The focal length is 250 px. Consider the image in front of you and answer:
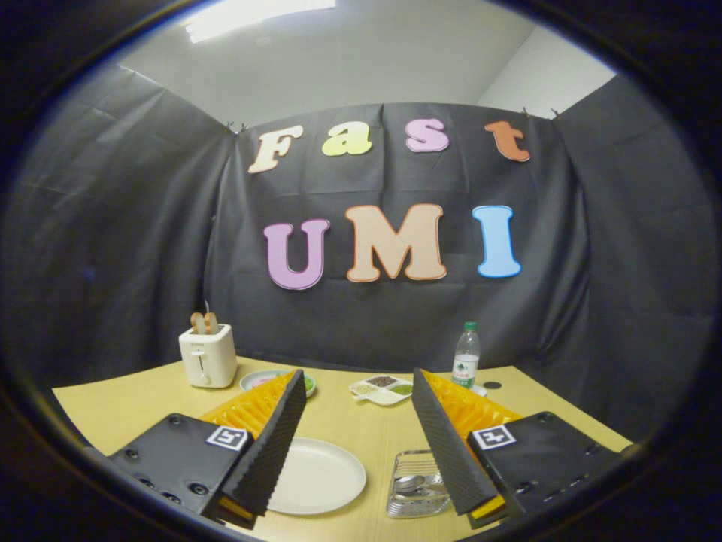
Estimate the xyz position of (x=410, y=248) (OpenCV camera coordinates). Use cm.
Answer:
(16.9, -9.1, 83.1)

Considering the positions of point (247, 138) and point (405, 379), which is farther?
point (247, 138)

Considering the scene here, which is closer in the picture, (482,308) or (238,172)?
(482,308)

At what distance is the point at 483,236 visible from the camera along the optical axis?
2.538 feet

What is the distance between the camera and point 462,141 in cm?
81.0

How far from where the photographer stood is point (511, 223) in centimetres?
74.9

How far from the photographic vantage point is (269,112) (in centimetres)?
108.3

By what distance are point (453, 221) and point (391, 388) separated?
2.122 feet

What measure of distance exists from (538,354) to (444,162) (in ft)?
2.94

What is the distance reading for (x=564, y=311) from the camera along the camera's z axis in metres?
0.66

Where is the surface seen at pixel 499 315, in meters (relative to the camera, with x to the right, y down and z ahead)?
(0.467, 0.170, 0.729)

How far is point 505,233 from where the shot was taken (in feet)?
2.47

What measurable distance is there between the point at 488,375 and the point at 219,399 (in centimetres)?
79.0

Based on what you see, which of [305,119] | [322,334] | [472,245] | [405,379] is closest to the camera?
[405,379]

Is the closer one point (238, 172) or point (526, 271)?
point (526, 271)

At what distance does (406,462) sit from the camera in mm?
266

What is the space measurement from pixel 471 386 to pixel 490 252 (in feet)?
1.67

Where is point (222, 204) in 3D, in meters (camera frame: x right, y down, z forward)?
(-0.702, -0.394, 1.068)

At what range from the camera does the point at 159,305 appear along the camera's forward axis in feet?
2.82

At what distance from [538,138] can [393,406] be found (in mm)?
1284

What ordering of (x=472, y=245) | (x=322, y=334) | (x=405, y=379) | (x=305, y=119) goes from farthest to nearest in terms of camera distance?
(x=305, y=119)
(x=322, y=334)
(x=472, y=245)
(x=405, y=379)

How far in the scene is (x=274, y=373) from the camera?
0.67m

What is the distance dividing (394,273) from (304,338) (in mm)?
444
